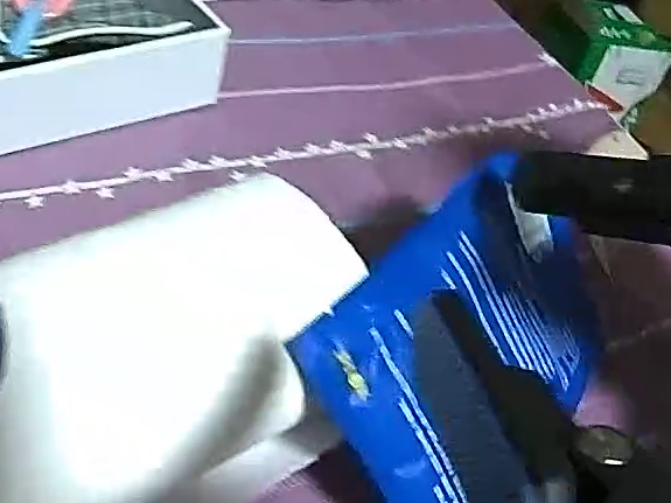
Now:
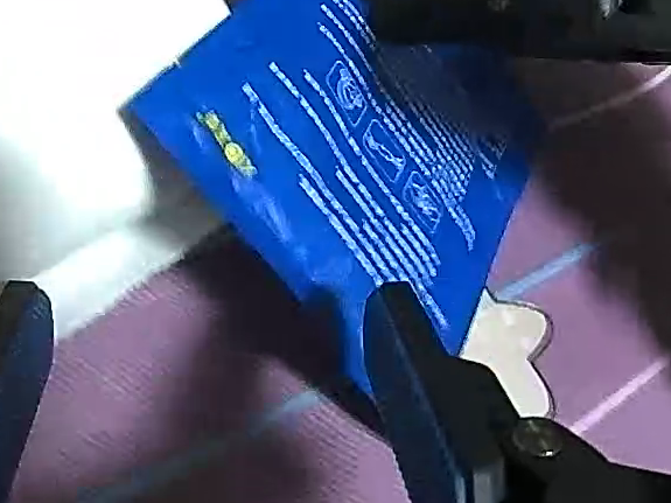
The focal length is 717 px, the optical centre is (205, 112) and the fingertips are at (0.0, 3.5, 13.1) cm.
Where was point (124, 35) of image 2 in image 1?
[279, 286]
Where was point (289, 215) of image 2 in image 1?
[389, 428]
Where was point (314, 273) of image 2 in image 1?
[400, 471]
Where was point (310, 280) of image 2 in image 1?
[397, 476]
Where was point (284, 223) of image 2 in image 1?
[384, 435]
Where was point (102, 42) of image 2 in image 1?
[258, 286]
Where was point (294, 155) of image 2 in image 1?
[399, 382]
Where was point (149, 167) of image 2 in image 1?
[294, 391]
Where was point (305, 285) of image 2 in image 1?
[392, 482]
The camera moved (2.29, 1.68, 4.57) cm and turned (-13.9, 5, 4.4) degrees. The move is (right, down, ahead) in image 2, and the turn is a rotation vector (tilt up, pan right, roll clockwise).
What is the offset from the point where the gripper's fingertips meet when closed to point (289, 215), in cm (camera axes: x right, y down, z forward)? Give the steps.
In image 1: (389, 428)
Lens distortion: too large to triangulate
Depth: about 13.6 cm
Right of the camera = (x - centre x) * depth / focal length = (289 - 205) * 13.6 / 717 = 1.6 cm
Down from the camera = (y - centre y) * depth / focal length = (215 - 112) * 13.6 / 717 = 2.0 cm
Offset = (right, down, depth) - fingertips = (1.6, 2.0, 13.6) - (0.0, 3.5, 13.1) = (1.6, -1.5, 0.5) cm
Is that point where the fingertips would close? maybe
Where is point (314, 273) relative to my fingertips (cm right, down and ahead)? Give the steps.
In image 1: (400, 471)
Lens distortion: too large to triangulate
Depth: about 13.4 cm
Right of the camera = (x - centre x) * depth / focal length = (314 - 205) * 13.4 / 717 = 2.0 cm
Down from the camera = (y - centre y) * depth / focal length = (273 - 112) * 13.4 / 717 = 3.0 cm
Offset = (right, down, depth) - fingertips = (2.0, 3.0, 13.4) - (0.0, 3.5, 13.1) = (2.0, -0.5, 0.3) cm
Is that point where the fingertips would close? maybe
